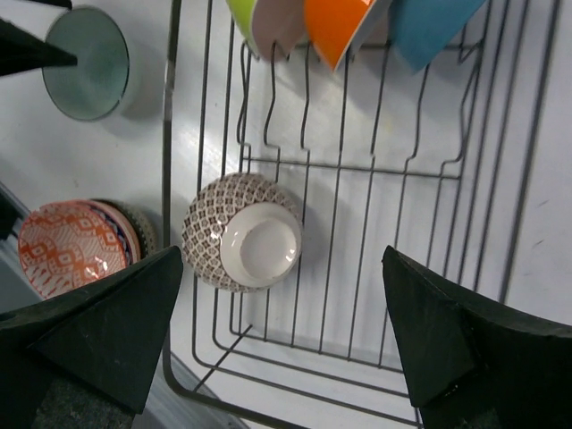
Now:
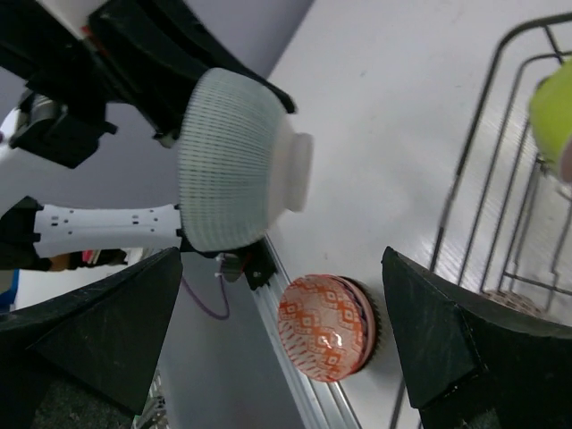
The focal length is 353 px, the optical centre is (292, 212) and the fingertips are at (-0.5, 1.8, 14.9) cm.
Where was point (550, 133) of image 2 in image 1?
[239, 3]
